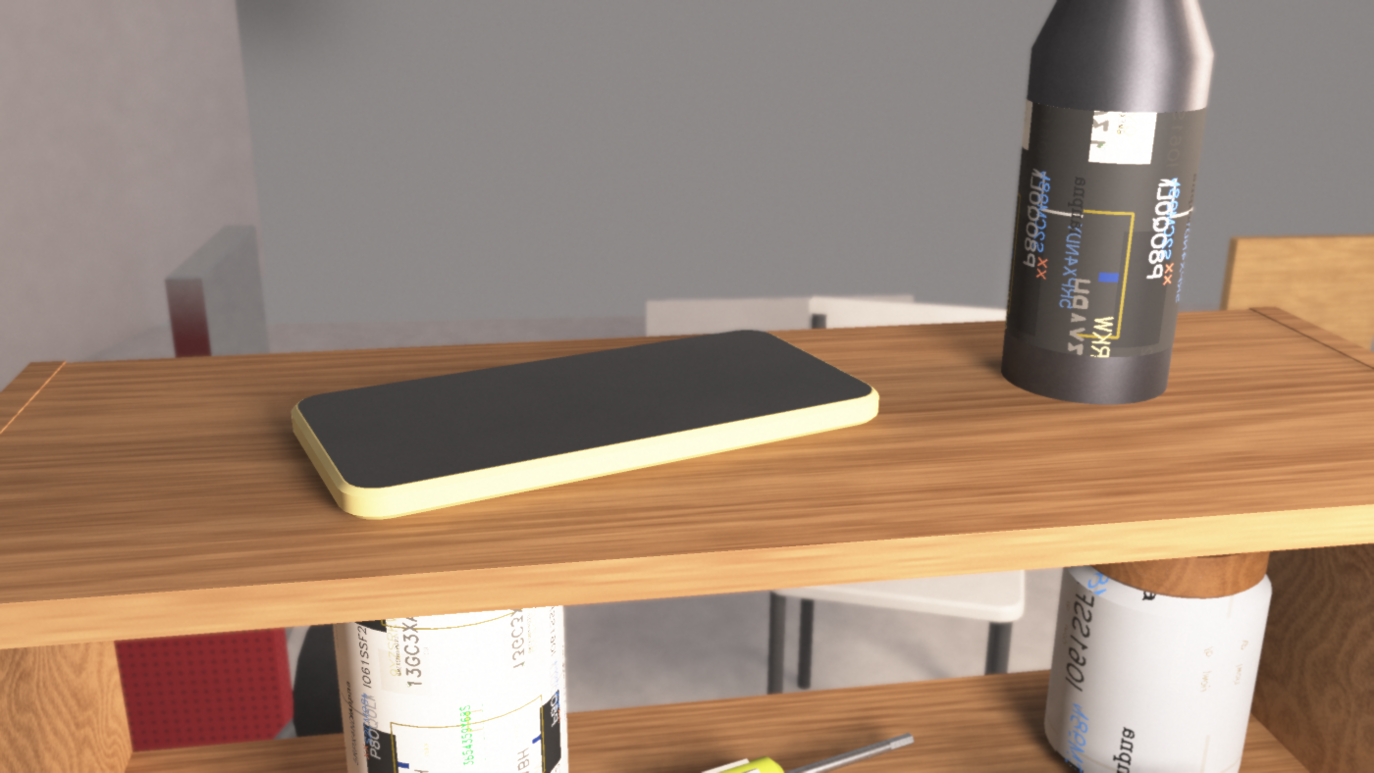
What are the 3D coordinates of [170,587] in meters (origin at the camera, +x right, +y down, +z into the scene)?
(-0.111, 0.043, 0.272)

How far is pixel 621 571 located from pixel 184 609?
0.310 ft

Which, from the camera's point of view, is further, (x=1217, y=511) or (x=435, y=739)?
(x=435, y=739)

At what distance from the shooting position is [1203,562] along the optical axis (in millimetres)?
405

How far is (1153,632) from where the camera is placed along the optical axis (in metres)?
0.413

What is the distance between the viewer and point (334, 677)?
0.668 m

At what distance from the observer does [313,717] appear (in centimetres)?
66.8

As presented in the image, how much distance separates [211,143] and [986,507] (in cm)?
552.9

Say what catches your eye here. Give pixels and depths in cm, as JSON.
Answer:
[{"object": "phone", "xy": [568, 420], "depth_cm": 34.3}]

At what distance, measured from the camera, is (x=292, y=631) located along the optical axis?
113.50 inches

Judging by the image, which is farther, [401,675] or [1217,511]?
[401,675]

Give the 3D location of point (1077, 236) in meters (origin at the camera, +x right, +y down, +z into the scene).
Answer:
(0.113, -0.043, 0.366)

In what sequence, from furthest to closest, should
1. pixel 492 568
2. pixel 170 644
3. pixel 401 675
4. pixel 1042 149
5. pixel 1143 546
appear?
pixel 170 644, pixel 1042 149, pixel 401 675, pixel 1143 546, pixel 492 568

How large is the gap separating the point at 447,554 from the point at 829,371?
14.3cm

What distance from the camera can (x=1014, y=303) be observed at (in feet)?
1.283

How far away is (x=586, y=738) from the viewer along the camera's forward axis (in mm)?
472

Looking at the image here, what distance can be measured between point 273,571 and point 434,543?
0.117ft

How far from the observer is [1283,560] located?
0.464 m
